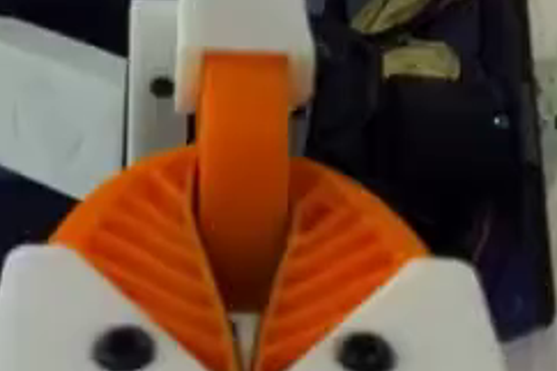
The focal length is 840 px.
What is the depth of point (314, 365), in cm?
13.8
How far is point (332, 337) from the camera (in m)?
0.15
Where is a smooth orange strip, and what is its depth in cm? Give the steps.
Pixel: (249, 153)
Edge pixels: (240, 312), (245, 51)
Apparent span = √((245 - 240)² + (312 - 51)²) = 261 px
Actual span ≈ 5.5 cm
Distance = focal length × actual span / apparent span = 840 × 5.5 / 261 = 17.7 cm
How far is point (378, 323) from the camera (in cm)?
15.0
